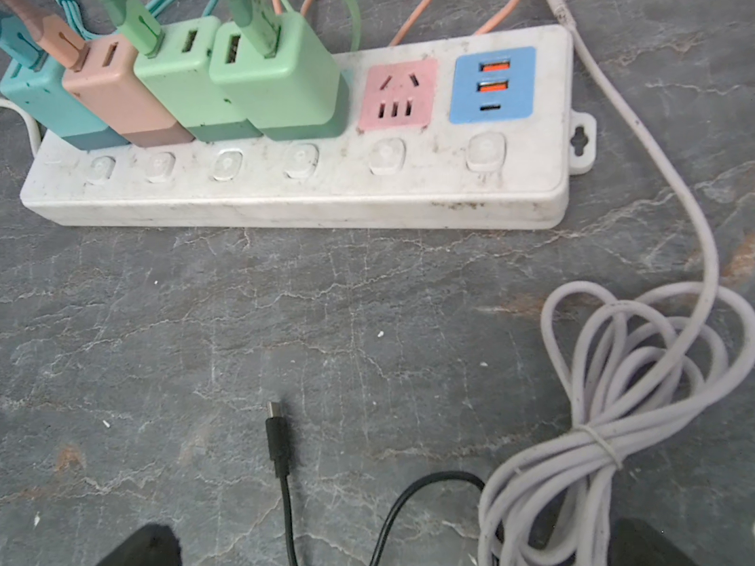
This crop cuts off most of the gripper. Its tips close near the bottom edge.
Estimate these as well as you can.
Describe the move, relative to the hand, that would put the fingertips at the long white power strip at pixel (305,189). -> 41 millimetres to the left / 32 millimetres up / 138 millimetres forward
